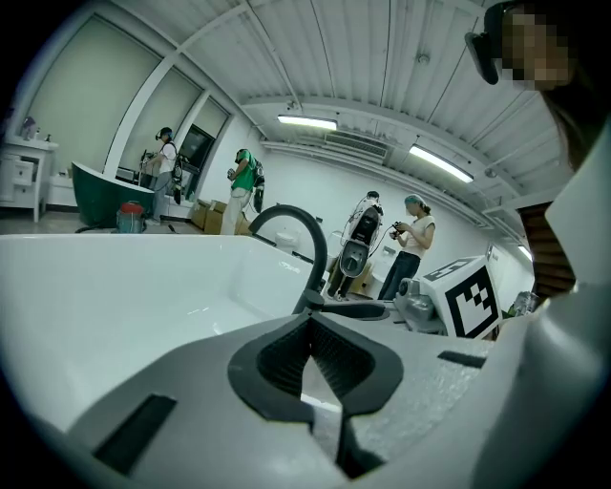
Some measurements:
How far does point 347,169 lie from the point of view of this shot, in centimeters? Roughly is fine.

Around 328 centimeters.

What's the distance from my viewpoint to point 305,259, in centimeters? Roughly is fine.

It's 356 centimeters away.

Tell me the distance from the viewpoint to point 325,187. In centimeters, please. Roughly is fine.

Close to 346 centimeters.

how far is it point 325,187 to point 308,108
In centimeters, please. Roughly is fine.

Around 181 centimeters, point to point.

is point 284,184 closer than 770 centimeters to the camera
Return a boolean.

true

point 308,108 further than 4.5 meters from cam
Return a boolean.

false

